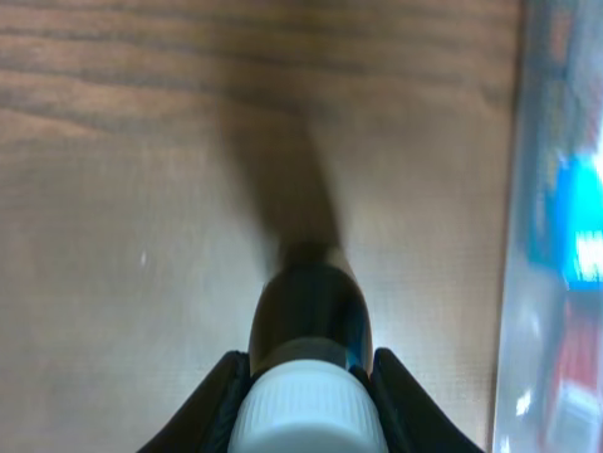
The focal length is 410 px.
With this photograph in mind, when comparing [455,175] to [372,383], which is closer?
[372,383]

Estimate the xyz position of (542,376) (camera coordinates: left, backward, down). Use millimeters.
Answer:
(-116, -196, 72)

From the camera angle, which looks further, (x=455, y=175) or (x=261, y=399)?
(x=455, y=175)

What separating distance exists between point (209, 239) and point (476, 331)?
0.131 m

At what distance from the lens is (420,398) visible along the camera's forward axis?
6.9 centimetres

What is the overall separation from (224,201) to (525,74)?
0.140 meters

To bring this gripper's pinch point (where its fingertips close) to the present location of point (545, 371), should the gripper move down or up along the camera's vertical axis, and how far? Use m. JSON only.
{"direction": "down", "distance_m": 0.036}

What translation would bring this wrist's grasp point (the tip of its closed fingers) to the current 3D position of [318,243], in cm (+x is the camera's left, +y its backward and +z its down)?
(-0.9, -8.7, -2.6)

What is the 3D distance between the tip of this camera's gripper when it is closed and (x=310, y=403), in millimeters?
28

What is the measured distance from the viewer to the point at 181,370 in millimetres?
188

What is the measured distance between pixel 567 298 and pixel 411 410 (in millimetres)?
164

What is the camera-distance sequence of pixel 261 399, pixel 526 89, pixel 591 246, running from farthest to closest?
pixel 526 89, pixel 591 246, pixel 261 399

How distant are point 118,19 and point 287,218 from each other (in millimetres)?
107

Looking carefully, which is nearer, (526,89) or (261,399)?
(261,399)

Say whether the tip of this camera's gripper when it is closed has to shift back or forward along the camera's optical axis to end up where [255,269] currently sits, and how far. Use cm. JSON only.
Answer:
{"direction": "forward", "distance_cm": 8.7}

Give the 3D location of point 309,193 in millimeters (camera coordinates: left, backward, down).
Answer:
(-3, -178, -15)

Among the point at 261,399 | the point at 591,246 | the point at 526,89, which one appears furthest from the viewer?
the point at 526,89

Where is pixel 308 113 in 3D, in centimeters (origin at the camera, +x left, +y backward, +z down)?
(-0.3, -17.3, -4.8)

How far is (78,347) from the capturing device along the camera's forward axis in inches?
7.26

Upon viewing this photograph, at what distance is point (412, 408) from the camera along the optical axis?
66 millimetres

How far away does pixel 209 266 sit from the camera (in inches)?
7.14

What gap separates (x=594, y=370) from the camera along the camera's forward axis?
0.197 m

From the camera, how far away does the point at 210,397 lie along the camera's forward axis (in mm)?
70

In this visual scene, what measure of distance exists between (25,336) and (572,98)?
0.798 ft

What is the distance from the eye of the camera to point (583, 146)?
138 millimetres

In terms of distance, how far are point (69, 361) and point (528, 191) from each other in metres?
0.219

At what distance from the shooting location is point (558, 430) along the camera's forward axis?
0.200 meters
